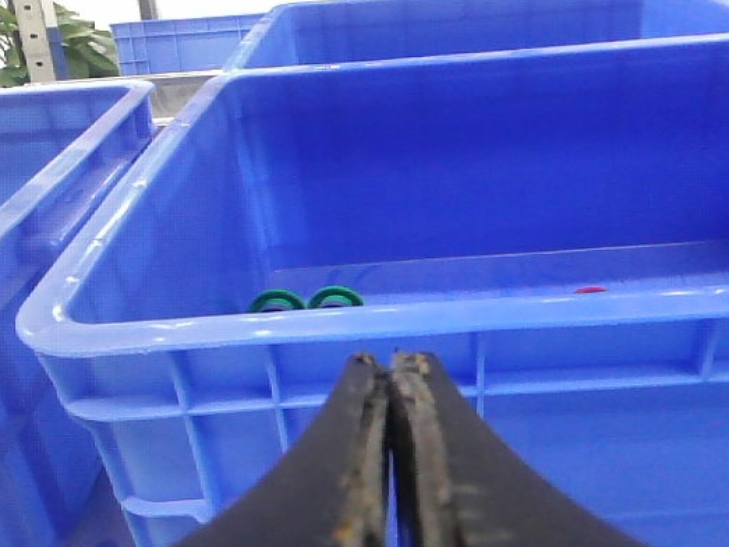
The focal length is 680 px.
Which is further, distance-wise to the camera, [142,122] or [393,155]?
[393,155]

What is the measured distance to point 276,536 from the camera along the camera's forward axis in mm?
67

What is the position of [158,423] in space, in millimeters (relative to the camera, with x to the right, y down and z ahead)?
(-67, 48, 227)

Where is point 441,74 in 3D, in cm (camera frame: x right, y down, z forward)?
(5.3, -13.8, 46.8)

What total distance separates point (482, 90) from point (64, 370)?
1.140ft

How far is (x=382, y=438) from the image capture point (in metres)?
0.098

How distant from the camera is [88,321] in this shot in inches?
9.61

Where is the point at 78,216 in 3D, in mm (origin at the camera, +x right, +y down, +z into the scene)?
(-140, -28, 340)

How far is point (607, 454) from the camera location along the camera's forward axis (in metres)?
0.232

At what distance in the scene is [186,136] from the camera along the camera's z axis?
373 millimetres

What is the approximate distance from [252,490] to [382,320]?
0.419 ft

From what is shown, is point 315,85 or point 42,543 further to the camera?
point 315,85

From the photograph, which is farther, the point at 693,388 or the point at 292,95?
the point at 292,95

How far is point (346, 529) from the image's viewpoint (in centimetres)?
6.8

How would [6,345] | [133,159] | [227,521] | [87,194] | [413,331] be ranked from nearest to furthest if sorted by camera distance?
[227,521]
[413,331]
[6,345]
[87,194]
[133,159]

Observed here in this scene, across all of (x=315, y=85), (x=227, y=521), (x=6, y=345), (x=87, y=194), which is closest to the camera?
(x=227, y=521)

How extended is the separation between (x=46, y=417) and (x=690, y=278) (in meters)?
0.422

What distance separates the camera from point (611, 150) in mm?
493

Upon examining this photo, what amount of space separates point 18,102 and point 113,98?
0.219ft

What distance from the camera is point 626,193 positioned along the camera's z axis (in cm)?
51.1

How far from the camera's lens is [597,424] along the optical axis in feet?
0.737

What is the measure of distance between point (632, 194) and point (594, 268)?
0.063 meters

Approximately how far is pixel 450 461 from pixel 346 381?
0.030m
